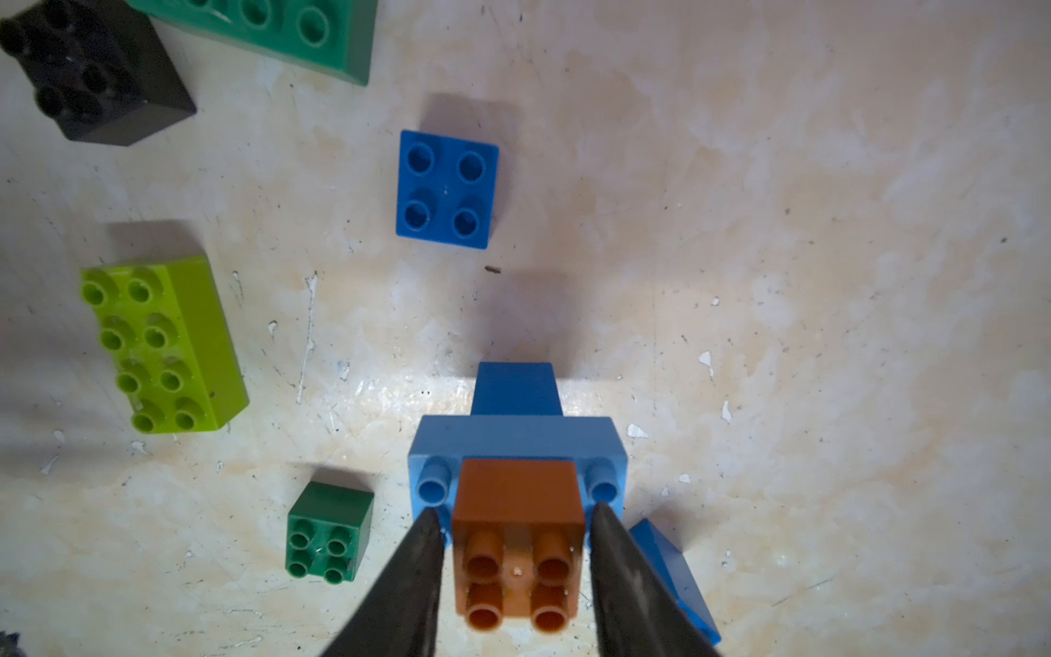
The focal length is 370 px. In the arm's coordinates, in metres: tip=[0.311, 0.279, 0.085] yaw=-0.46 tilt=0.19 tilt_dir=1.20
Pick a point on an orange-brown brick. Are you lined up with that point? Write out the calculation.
Orange-brown brick: pixel (520, 495)
Where the gripper would land: (516, 526)
Error right in the image: about 0.000 m
Error up in the image: about 0.010 m
Image right, in the arm's axes = (cos(yaw), sin(yaw)) = (cos(-0.46), sin(-0.46)) = (0.896, -0.444)
Image up, in the arm's axes = (-sin(yaw), cos(yaw)) = (0.444, 0.896)
Move = error right * image right + error up * image up = 0.000 * (0.896, -0.444) + 0.010 * (0.444, 0.896) = (0.004, 0.009) m
New position = tip + move = (0.311, 0.279) + (0.004, 0.009) = (0.315, 0.288) m
Length of the move = sqrt(0.004^2 + 0.009^2) = 0.010 m
Lined up (within 0.02 m)? 0.010 < 0.02, so yes
